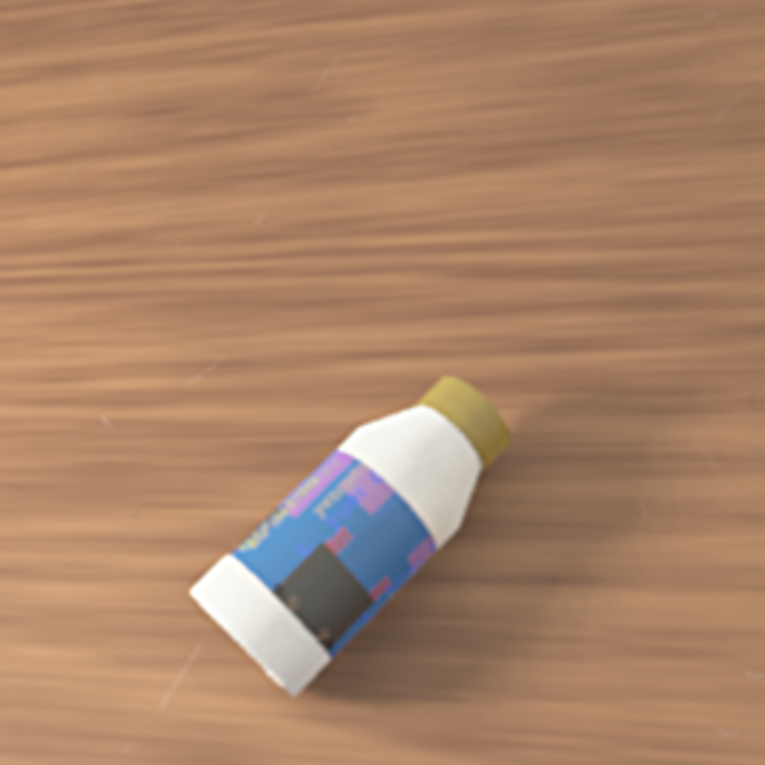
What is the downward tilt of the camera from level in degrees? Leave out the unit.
51
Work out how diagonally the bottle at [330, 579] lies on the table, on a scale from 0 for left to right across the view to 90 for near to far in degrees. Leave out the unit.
45
